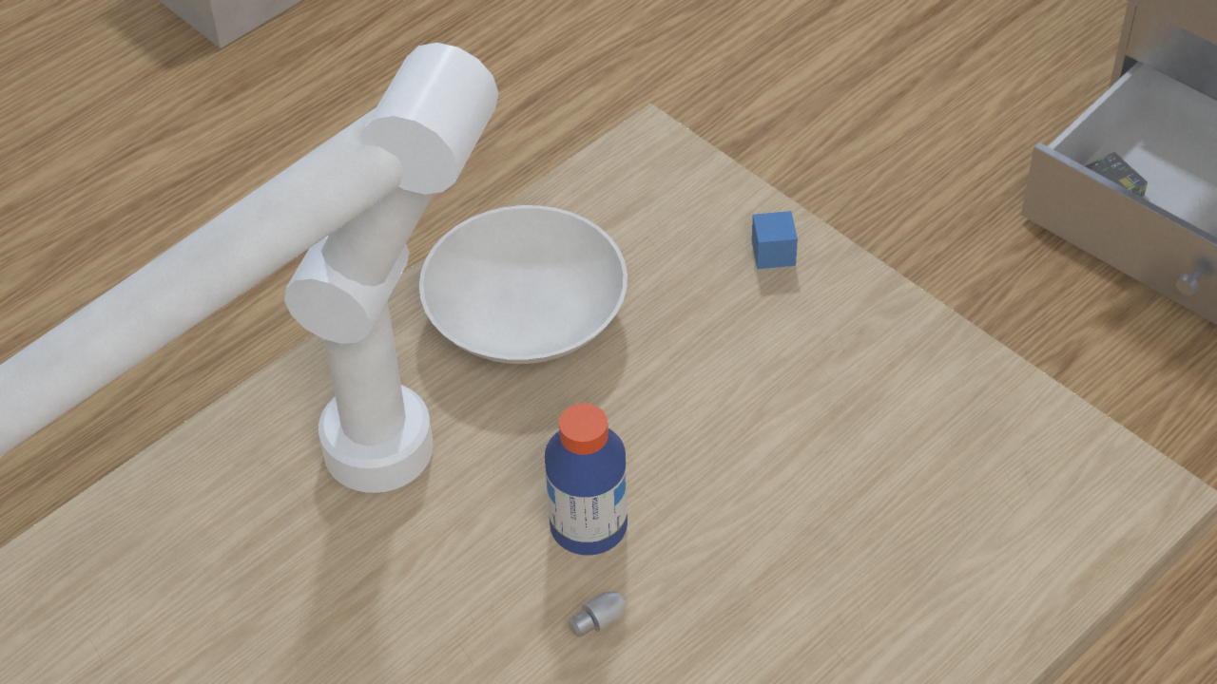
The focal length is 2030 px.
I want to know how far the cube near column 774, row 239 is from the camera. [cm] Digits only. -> 145
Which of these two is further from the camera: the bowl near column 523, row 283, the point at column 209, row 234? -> bowl near column 523, row 283
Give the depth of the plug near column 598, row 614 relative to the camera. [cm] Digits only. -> 126
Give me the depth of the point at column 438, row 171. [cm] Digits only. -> 109
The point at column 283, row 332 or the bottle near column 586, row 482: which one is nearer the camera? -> bottle near column 586, row 482
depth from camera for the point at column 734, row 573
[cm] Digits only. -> 130
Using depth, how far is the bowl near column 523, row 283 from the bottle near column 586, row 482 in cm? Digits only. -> 25
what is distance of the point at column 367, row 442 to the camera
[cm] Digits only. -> 133
